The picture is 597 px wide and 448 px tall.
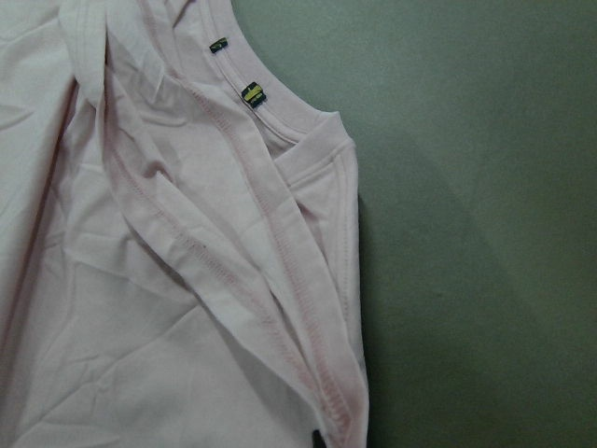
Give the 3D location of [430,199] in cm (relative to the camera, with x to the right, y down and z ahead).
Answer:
(7.0, -1.3, 23.2)

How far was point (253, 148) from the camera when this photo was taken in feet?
0.85

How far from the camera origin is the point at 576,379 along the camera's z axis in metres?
0.20

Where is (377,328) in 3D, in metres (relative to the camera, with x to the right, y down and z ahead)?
(0.040, 0.054, 0.221)

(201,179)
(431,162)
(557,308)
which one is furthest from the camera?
(201,179)

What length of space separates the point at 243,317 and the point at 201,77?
0.16m

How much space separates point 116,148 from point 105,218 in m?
0.05

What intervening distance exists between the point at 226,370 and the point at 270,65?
0.18 metres

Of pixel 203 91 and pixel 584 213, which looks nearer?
pixel 584 213

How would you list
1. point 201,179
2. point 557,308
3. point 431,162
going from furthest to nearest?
1. point 201,179
2. point 431,162
3. point 557,308

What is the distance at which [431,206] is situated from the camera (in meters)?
0.23

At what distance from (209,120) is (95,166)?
0.08 metres

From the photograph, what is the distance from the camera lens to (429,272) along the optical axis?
222 millimetres

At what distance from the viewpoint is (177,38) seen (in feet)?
0.97

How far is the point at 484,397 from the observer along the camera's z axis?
203 mm

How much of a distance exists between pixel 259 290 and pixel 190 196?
0.07 meters

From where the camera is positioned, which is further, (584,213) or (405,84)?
(405,84)

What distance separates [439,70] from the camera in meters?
0.25

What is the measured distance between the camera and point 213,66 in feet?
0.93

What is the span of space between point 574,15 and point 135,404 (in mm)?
326

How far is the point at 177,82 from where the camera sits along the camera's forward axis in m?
0.28

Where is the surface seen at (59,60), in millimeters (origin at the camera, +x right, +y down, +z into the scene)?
(-172, -116, 308)

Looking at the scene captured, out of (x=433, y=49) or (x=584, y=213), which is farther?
(x=433, y=49)
